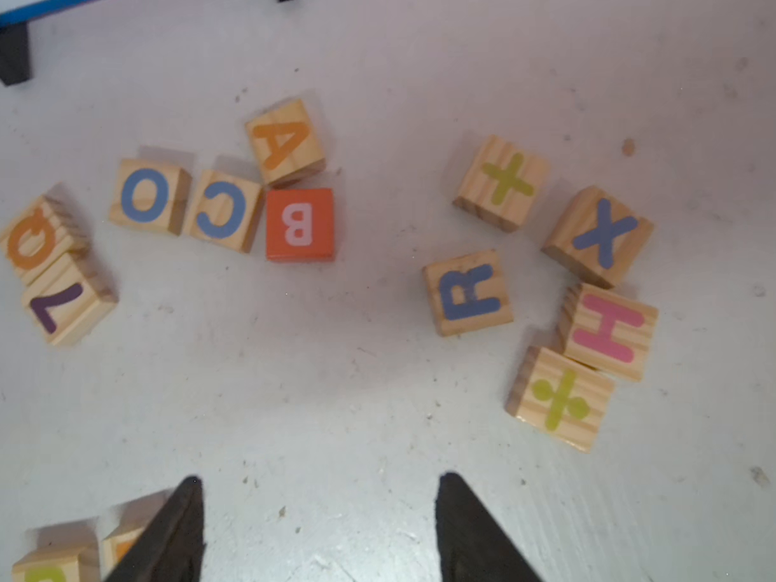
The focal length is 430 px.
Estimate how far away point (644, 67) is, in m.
0.205
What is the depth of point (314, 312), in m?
0.201
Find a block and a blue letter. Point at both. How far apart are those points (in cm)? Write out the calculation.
Block: pixel (560, 392), depth ≈ 17.4 cm
Blue letter: pixel (462, 280), depth ≈ 18.3 cm
Offset across the image ≈ 5.6 cm
Depth offset = 18.3 - 17.4 = 0.9 cm
Distance = √(offset across the image² + depth offset²) = √(5.6² + 0.9²) = 5.7 cm
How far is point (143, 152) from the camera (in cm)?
22.0
